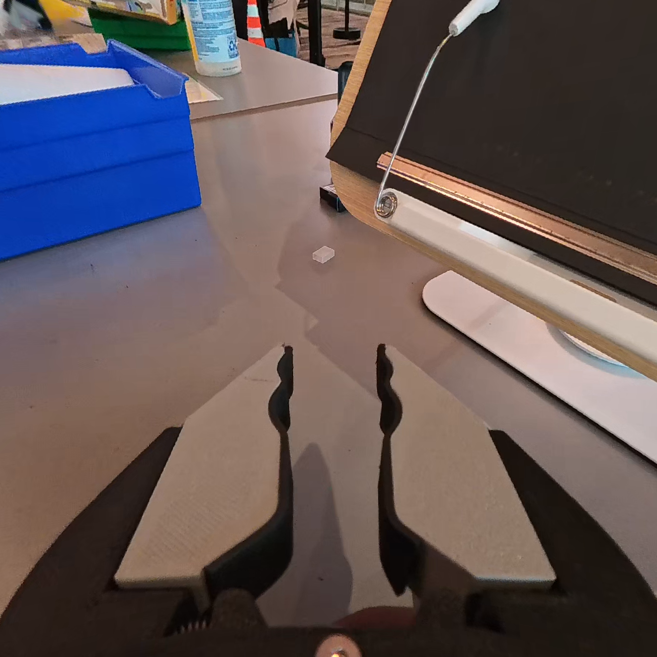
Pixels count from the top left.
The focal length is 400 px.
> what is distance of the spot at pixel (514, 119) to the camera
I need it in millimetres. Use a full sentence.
The picture puts the spot at pixel (514, 119) at a depth of 180 millimeters.
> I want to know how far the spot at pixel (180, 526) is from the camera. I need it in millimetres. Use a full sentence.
The camera is separated from the spot at pixel (180, 526) by 67 millimeters.
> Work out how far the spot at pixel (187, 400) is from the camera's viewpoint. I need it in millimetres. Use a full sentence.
The spot at pixel (187, 400) appears at a camera distance of 230 millimeters.
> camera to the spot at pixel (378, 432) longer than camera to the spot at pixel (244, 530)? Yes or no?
Yes.
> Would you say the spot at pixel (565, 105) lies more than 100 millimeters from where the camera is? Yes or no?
Yes.
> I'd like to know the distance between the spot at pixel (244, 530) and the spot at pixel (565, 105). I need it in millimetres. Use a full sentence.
The spot at pixel (244, 530) and the spot at pixel (565, 105) are 189 millimeters apart.
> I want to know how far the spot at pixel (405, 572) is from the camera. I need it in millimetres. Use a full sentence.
The estimated depth of the spot at pixel (405, 572) from the camera is 67 millimeters.
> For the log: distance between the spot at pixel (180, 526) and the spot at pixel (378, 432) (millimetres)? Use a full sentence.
The straight-line distance between the spot at pixel (180, 526) and the spot at pixel (378, 432) is 155 millimeters.
